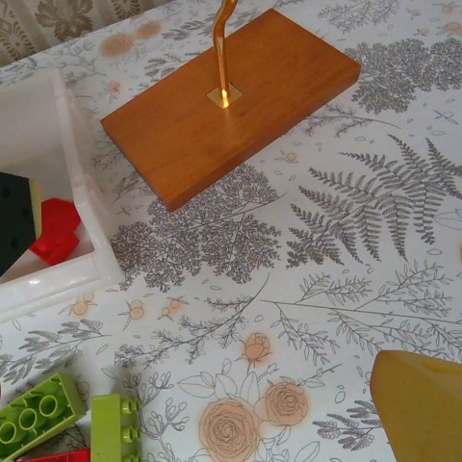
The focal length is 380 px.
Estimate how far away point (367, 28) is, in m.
0.37
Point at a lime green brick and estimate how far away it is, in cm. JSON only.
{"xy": [48, 408], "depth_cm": 25.8}
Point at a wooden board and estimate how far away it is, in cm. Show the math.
Location: (183, 141)
Opposite edges: (135, 167), (318, 38)
Size in pixels = sqrt((318 - 135)^2 + (167 - 38)^2) = 224 px
Real size ≈ 21.1 cm
Distance from the camera = focal length * real size / size in pixels = 380 * 21.1 / 224 = 35.8 cm
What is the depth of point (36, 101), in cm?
32.3
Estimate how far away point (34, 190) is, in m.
0.20
